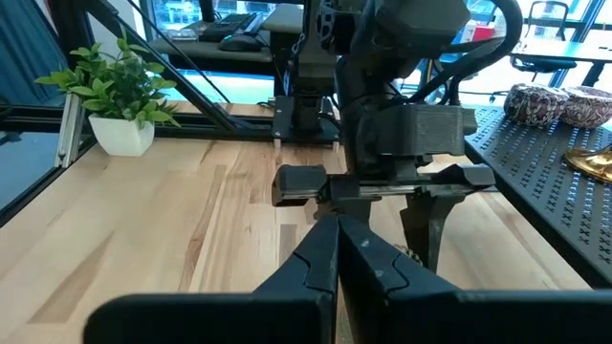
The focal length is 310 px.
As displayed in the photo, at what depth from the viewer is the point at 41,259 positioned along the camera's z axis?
1.038 feet

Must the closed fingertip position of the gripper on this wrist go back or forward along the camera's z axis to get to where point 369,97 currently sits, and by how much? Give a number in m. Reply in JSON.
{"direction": "forward", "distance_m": 0.140}

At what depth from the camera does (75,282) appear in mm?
298

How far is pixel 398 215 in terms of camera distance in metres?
0.427

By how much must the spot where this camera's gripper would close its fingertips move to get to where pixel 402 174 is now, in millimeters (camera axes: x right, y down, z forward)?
(58, -18, 130)

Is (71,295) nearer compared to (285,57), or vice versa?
(71,295)

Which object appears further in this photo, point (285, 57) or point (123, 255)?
point (285, 57)

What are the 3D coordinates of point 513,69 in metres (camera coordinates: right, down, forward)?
(2.058, -1.073, 3.157)

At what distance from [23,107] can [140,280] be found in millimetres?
507

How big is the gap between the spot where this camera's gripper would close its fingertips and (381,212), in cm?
33.1

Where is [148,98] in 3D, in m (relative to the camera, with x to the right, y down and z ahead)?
(-0.249, -0.113, 0.466)

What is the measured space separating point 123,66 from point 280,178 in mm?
375

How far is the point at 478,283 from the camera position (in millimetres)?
340

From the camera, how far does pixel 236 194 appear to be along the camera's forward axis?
0.436 metres

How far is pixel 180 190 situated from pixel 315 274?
16.24 inches

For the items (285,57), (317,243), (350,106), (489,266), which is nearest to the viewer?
(317,243)

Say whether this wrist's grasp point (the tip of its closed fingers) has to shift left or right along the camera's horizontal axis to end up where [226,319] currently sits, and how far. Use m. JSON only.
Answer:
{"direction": "left", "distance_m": 0.020}

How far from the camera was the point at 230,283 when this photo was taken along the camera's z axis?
31.3cm

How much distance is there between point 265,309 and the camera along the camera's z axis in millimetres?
35

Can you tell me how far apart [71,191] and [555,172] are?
0.563 metres

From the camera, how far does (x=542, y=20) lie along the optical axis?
120.40 inches

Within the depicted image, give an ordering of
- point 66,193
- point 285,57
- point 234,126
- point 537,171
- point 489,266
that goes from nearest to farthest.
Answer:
point 537,171 < point 489,266 < point 66,193 < point 234,126 < point 285,57

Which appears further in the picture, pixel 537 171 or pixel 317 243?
pixel 537 171

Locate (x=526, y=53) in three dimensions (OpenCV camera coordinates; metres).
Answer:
(1.505, -0.847, 2.172)

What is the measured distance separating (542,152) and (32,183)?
2.052ft

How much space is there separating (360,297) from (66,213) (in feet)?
1.424

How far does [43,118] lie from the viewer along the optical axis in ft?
1.792
